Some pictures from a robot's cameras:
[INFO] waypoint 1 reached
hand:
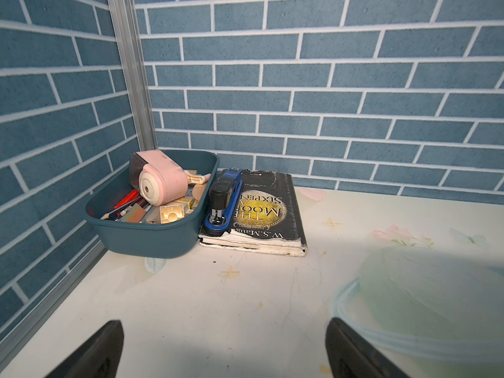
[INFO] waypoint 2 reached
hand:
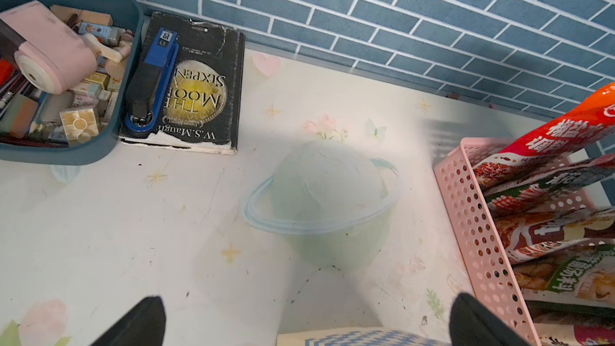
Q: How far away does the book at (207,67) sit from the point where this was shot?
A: 18.4 inches
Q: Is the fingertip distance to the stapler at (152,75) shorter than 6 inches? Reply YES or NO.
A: NO
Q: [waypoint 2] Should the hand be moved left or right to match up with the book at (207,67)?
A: left
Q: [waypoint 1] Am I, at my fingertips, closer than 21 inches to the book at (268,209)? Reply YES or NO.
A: YES
